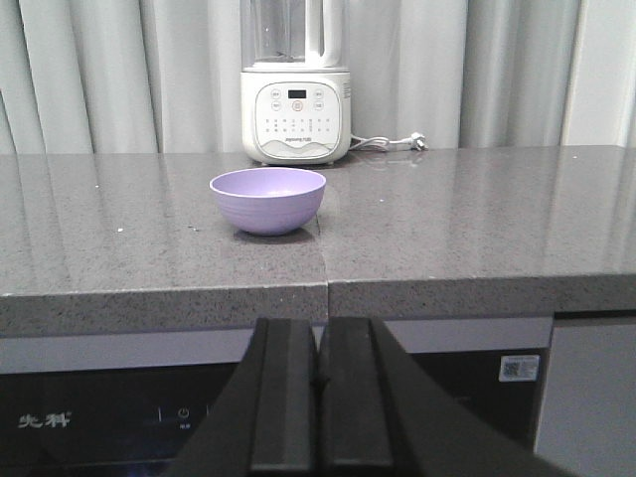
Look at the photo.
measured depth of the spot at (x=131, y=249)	53.3 cm
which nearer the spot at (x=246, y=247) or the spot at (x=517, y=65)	the spot at (x=246, y=247)
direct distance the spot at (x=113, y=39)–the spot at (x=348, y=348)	103.2 cm
